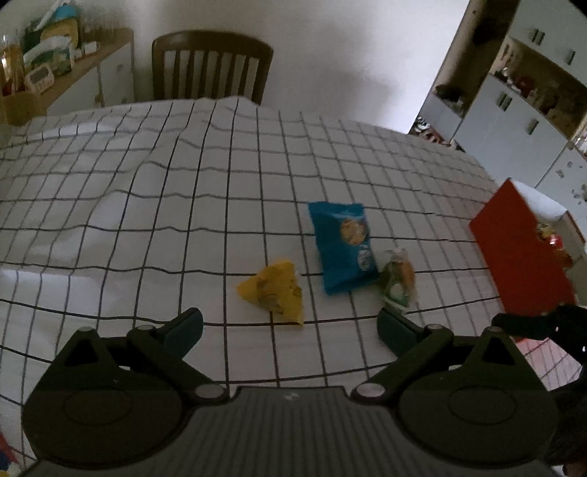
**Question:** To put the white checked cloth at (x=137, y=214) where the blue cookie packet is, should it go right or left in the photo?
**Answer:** Right

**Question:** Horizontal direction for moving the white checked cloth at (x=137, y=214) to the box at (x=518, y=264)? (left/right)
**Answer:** Right

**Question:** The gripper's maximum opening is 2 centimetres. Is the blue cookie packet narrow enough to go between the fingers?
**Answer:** No

